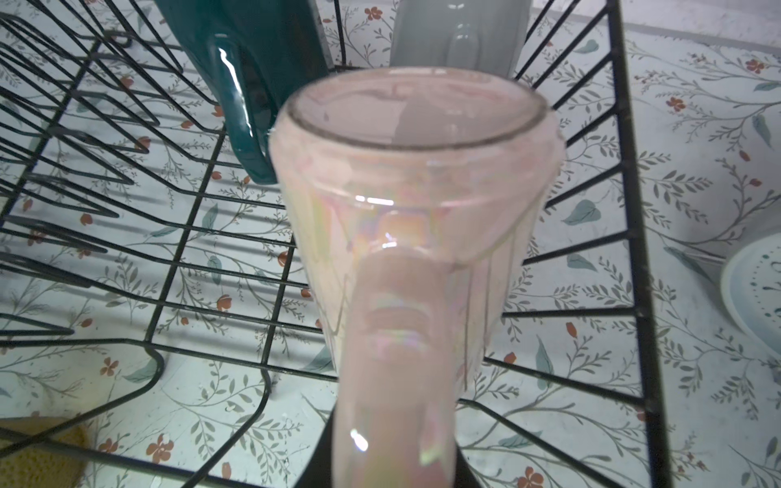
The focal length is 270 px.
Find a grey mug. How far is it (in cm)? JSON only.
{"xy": [429, 27], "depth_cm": 13.7}
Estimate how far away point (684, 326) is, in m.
0.197
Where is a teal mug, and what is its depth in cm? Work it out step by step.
Location: (253, 46)
Opposite edges: (212, 92), (322, 35)
Apparent size = √((322 − 212)² + (92 − 35)²) = 124 px
Actual size ≈ 7.2 cm
Distance from the camera = focal length × actual size ÷ apparent size = 270 × 7.2 ÷ 124 = 15.7 cm
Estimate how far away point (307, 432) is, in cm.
18.5
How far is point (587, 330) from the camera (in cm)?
19.8
